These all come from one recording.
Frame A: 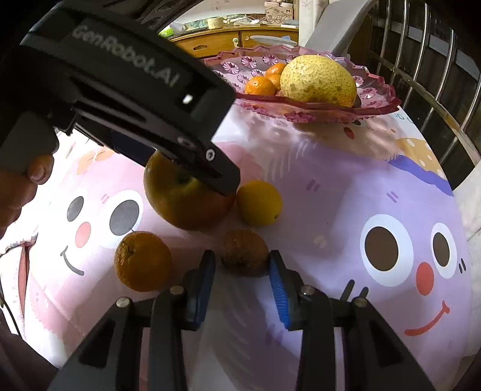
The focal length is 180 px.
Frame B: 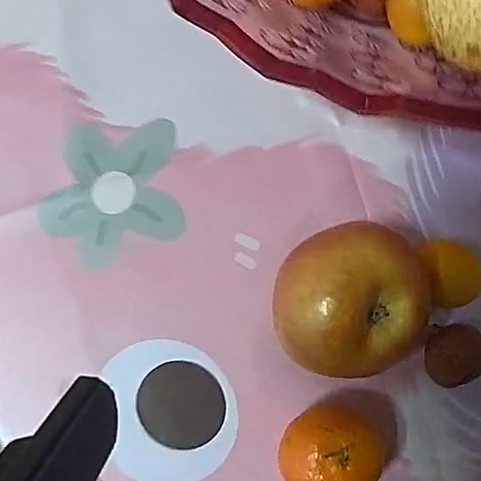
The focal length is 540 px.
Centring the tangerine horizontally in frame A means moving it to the right.
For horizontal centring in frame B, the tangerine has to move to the left.
